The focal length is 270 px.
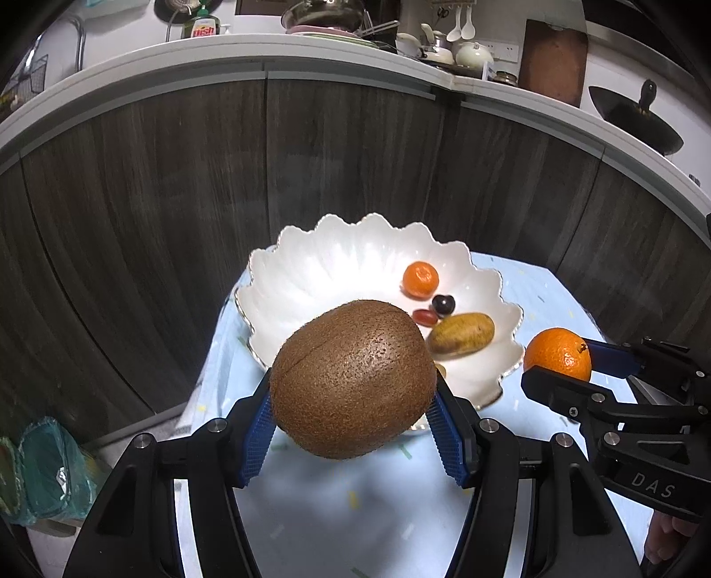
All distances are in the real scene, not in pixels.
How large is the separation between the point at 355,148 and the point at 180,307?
0.448 meters

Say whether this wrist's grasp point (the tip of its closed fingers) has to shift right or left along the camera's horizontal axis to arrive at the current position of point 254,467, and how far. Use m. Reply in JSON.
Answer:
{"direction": "left", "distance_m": 0.031}

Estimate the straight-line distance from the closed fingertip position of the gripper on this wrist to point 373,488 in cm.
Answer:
12.1

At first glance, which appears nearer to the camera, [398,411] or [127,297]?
[398,411]

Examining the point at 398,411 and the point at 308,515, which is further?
the point at 308,515

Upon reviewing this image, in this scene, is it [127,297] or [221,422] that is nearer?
[221,422]

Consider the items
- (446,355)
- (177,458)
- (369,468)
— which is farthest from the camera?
(446,355)

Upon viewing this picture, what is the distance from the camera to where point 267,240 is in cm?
48.1

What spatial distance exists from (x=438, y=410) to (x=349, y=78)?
1.669 feet

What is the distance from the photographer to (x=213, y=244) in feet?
1.365

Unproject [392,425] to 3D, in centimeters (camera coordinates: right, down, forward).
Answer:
(1.3, 4.0, 8.2)

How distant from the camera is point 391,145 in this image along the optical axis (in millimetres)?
509

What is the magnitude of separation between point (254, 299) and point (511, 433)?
0.225 metres

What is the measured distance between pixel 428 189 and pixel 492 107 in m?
0.291

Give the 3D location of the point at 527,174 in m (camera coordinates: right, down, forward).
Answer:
(0.366, -0.268, 0.440)

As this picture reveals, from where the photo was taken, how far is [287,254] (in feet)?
1.000

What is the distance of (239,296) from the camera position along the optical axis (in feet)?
0.716

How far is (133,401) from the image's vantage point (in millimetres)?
460

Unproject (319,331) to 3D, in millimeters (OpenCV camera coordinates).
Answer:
(-11, 9, 91)

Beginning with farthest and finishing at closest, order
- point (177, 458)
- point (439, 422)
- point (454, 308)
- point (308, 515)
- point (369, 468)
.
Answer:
point (454, 308) > point (369, 468) > point (308, 515) > point (439, 422) > point (177, 458)

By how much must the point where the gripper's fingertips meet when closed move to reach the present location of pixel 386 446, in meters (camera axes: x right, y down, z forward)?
(0.029, 0.086, 0.076)

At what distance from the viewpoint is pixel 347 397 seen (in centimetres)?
7.7

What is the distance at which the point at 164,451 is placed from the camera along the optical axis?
6.3 cm

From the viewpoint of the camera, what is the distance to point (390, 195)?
1.982 feet

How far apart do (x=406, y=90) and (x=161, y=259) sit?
568mm

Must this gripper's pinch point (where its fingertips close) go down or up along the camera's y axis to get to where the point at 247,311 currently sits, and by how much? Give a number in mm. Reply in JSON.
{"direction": "up", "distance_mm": 27}

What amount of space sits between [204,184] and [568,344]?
1.507ft
